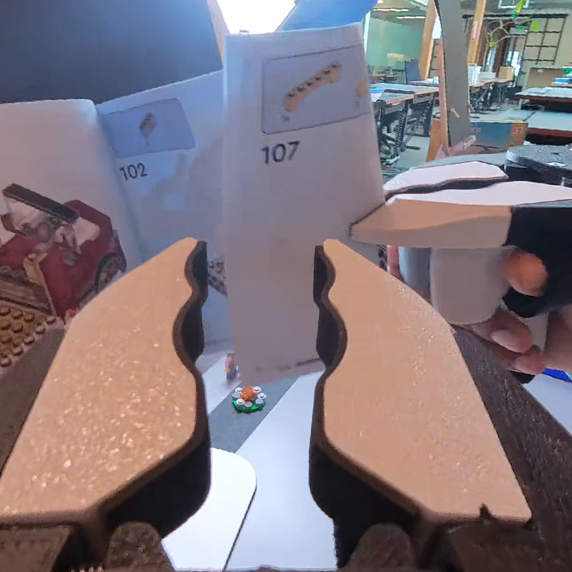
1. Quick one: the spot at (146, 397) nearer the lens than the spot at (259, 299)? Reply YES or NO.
YES
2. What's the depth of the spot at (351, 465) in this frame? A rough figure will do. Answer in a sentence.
The spot at (351, 465) sits 0.07 meters from the camera.
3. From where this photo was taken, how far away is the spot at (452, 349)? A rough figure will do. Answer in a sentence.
In this image, the depth of the spot at (452, 349) is roughly 0.09 meters.
